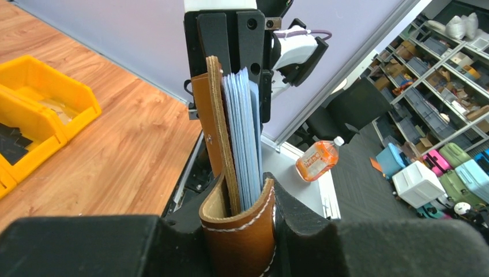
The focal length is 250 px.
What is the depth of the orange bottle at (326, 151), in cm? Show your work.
Physical size ≈ 20.1 cm
Edge pixels: (299, 173), (343, 139)
Size in pixels = √((343 − 299)² + (173 − 139)²) = 56 px
Depth = focal length × physical size / size in pixels = 250 × 20.1 / 56 = 89.7 cm
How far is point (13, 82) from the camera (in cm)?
53.1
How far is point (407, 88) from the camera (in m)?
4.79
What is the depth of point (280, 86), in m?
0.57
